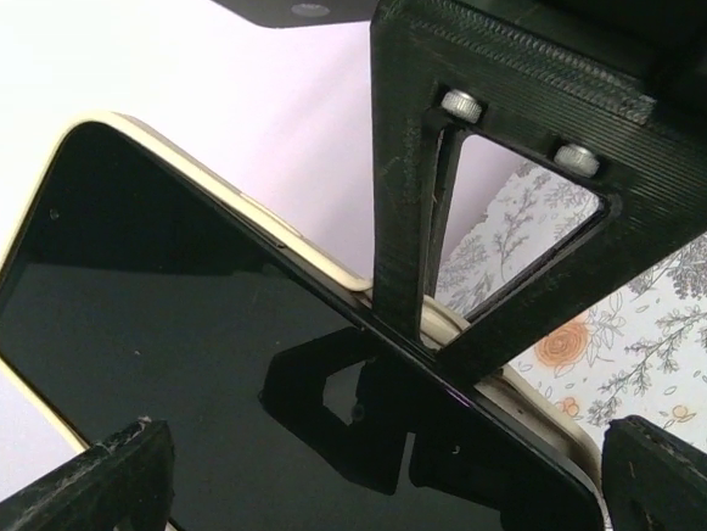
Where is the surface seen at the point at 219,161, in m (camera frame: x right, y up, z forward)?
(-0.098, 0.077, 0.390)

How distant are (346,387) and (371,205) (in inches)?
14.09

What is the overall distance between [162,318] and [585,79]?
0.333 feet

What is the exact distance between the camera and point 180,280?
0.123 meters

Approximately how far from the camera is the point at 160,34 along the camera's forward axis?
351 millimetres

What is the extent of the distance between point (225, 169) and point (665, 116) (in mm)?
355

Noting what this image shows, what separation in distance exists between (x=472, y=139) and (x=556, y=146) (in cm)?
44.0

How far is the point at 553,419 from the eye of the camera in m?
0.107

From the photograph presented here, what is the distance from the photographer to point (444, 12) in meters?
0.079

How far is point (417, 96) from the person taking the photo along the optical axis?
0.088 metres

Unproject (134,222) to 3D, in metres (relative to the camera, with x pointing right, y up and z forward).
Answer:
(-0.051, 0.010, 0.125)

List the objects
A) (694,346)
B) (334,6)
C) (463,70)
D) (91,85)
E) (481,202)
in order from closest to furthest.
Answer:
(463,70)
(334,6)
(694,346)
(91,85)
(481,202)

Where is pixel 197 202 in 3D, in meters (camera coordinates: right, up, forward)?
(-0.035, 0.014, 0.119)

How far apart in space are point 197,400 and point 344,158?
1.110 ft

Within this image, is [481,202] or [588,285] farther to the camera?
[481,202]

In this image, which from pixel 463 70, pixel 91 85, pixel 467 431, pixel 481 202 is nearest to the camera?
pixel 463 70

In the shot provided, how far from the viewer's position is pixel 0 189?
329mm

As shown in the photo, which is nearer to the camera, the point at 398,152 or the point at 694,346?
the point at 398,152

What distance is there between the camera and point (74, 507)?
6.9 centimetres

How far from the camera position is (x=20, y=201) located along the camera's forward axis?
0.335m

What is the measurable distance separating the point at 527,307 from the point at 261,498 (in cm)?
7.6

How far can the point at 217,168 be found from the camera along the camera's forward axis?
39.0 cm

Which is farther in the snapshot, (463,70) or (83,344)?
(83,344)
